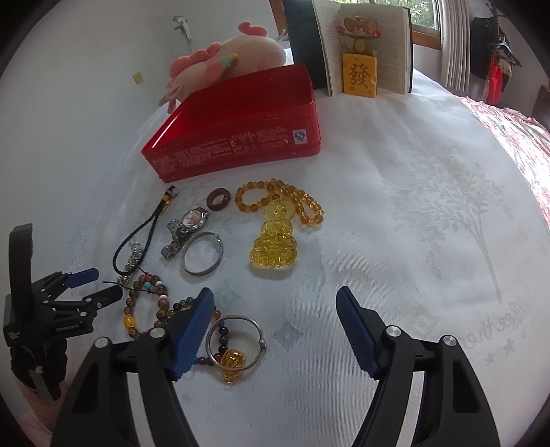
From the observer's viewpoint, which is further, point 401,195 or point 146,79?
point 146,79

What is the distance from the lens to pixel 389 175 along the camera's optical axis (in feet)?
0.653

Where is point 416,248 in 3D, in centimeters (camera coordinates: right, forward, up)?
(12.2, 15.2, -1.2)

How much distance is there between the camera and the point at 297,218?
19.9 centimetres

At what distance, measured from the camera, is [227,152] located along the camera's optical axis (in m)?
0.247

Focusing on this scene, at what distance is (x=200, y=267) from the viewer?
0.198 meters

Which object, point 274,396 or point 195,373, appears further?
point 195,373

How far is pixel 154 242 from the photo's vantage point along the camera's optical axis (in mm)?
235

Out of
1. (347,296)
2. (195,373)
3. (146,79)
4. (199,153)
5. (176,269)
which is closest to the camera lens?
(347,296)

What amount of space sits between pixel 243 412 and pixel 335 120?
367 mm

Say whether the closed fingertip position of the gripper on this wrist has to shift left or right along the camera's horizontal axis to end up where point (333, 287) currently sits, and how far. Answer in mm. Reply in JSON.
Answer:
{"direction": "right", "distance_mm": 45}

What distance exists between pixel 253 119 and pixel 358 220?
15.4 centimetres

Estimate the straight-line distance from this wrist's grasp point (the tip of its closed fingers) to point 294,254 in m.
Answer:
0.055

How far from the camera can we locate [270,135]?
0.224 m

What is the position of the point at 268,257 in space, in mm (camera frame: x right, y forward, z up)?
(-5, 184, -20)

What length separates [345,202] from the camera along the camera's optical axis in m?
0.195

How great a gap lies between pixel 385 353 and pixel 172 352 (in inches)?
3.11

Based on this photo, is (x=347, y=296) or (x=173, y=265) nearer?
(x=347, y=296)

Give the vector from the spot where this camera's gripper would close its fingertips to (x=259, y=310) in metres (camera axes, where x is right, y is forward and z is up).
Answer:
(-0.013, 0.032, -0.025)

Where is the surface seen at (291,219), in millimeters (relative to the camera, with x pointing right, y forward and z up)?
(16, 201, 15)

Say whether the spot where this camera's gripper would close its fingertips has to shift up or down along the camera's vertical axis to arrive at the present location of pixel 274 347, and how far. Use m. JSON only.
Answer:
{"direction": "down", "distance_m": 0.048}

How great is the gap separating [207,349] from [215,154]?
0.223m

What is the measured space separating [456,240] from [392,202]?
7.7 centimetres

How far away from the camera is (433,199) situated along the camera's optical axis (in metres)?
0.170

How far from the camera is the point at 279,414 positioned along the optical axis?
0.112 meters

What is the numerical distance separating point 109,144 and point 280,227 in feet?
4.440

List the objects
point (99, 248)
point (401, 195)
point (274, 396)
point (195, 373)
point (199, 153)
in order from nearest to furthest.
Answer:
1. point (274, 396)
2. point (195, 373)
3. point (401, 195)
4. point (199, 153)
5. point (99, 248)
